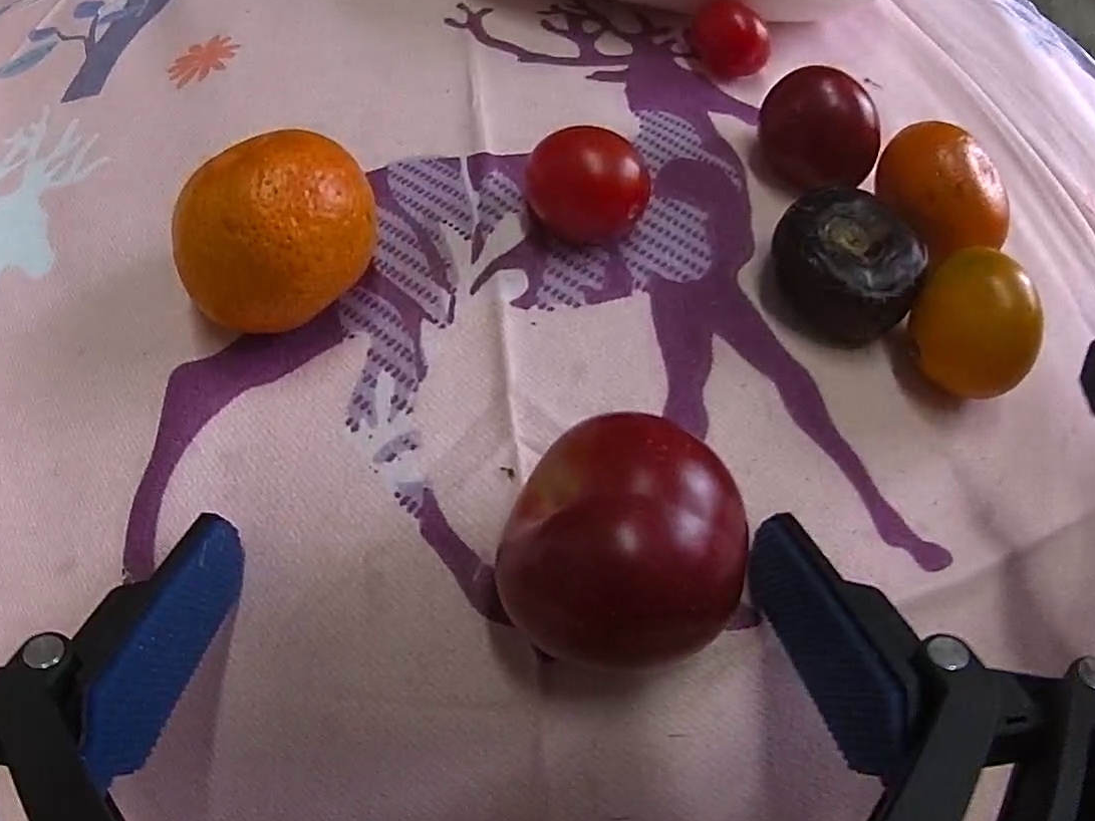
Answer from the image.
**Question:** width of the red tomato (centimetres)? Round it.
**Answer:** 3 centimeters.

**Question:** Which one is deeper in the image, the dark red plum or the red tomato?
**Answer:** The red tomato.

**Question:** depth from camera for the dark purple fruit
Report lengths in centimetres. Round it.
**Answer:** 13 centimeters.

